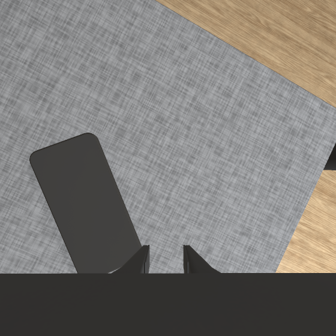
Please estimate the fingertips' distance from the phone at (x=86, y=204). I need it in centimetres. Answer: 13.5
